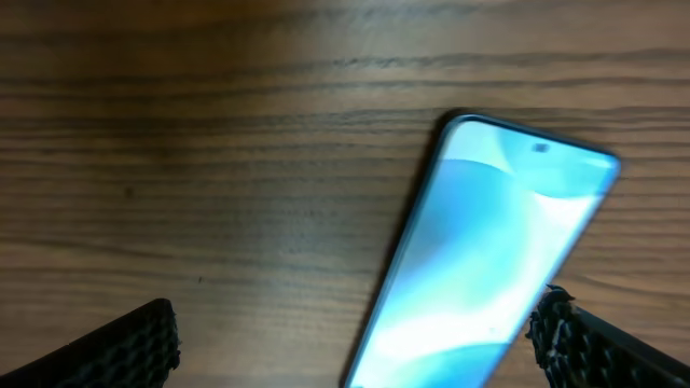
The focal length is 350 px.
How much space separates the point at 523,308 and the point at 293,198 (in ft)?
0.388

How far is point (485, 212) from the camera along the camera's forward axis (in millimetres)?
136

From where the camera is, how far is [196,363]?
161 millimetres

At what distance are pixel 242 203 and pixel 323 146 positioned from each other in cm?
3.7

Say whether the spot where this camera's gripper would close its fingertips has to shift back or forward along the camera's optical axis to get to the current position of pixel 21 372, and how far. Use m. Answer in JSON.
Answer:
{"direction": "back", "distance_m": 0.035}

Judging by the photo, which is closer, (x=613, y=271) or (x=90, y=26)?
(x=90, y=26)

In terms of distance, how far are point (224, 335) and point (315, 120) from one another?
0.346ft

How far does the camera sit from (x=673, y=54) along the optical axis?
12.6cm

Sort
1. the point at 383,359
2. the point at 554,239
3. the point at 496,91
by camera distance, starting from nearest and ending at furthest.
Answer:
the point at 496,91 < the point at 554,239 < the point at 383,359

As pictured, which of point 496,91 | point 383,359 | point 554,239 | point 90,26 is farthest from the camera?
point 383,359

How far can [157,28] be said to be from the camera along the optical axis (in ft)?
0.332

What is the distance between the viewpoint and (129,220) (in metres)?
0.126

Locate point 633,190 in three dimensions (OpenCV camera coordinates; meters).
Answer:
(0.125, -0.002, 0.151)

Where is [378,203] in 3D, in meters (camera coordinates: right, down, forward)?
(0.013, 0.003, 0.137)

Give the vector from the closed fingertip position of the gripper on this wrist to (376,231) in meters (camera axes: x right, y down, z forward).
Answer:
(0.013, -0.019, 0.047)

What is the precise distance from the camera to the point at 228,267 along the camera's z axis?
0.140 m

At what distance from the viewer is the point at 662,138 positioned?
141 millimetres

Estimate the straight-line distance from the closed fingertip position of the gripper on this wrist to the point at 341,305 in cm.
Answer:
6.4

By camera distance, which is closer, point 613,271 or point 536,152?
point 536,152

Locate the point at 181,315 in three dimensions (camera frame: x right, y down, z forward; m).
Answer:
(-0.070, 0.051, 0.148)

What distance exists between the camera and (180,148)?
11.7 cm

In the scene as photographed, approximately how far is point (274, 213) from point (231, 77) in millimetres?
51

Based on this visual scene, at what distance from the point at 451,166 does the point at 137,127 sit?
10.6cm

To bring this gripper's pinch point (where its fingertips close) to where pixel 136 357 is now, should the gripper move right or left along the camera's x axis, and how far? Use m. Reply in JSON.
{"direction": "left", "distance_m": 0.047}

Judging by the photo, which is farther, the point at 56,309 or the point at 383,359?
the point at 383,359

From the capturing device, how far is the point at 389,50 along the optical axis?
11.2 cm

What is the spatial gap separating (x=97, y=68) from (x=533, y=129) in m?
0.148
